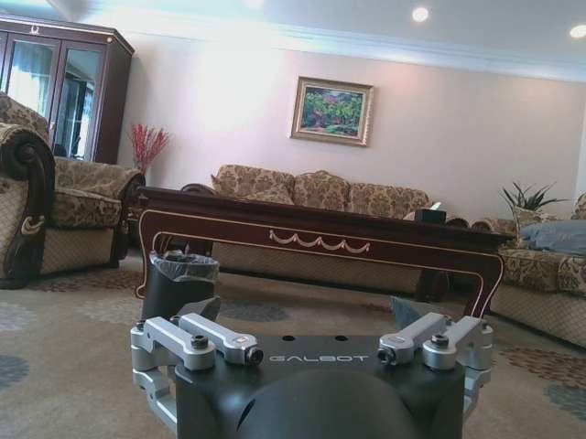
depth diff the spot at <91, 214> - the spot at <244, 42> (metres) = -1.91
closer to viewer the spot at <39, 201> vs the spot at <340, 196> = spot at <39, 201>
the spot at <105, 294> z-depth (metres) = 1.63
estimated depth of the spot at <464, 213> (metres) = 3.64
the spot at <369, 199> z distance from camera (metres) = 3.38
